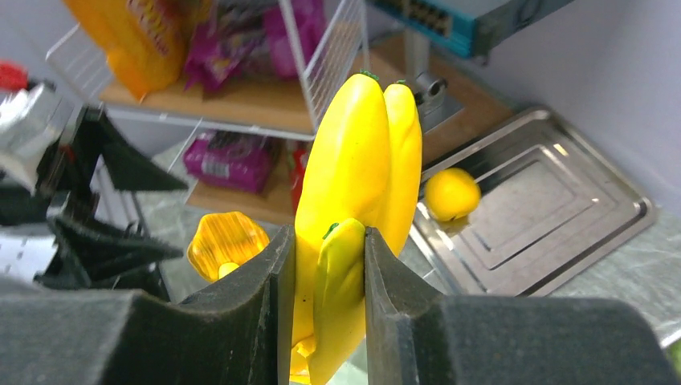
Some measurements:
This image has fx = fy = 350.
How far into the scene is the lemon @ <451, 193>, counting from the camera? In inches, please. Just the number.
19.4
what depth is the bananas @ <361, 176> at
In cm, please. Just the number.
13.2
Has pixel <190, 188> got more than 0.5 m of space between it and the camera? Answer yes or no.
Yes.
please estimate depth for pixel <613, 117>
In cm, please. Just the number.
53.5
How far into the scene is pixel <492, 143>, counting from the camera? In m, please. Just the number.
0.608
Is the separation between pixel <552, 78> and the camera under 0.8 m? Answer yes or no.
Yes.
